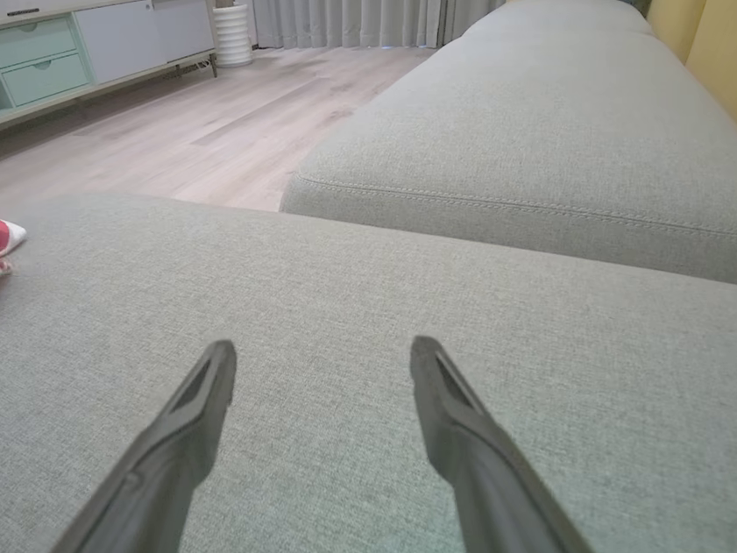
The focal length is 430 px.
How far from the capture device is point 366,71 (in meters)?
2.774

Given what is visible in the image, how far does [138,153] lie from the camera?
5.558 feet

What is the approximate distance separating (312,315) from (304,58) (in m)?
3.552

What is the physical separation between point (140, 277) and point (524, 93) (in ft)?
1.953

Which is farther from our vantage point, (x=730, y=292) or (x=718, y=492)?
(x=730, y=292)

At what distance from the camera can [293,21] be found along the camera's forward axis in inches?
144.11

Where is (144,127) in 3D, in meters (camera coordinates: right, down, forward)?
(-1.076, -0.719, 2.016)

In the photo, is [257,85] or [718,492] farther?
[257,85]

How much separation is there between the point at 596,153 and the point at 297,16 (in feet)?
12.470

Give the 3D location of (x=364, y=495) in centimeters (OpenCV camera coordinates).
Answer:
(-0.1, 8.0, 15.2)

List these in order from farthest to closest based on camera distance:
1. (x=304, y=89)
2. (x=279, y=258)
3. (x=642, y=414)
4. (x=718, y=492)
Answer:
(x=304, y=89), (x=279, y=258), (x=642, y=414), (x=718, y=492)

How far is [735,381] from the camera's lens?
7.94 inches

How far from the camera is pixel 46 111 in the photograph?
6.803ft

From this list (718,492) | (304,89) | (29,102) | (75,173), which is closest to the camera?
(718,492)

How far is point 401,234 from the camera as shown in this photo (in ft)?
1.169

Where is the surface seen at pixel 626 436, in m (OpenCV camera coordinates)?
(0.101, 0.063, 0.174)

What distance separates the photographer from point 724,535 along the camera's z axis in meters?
0.142

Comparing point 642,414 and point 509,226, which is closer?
point 642,414

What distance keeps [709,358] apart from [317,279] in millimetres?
206

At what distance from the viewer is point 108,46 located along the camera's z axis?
2114 mm

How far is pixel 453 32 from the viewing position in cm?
334.4

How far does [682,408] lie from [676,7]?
5.365ft

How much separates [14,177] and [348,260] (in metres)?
1.898
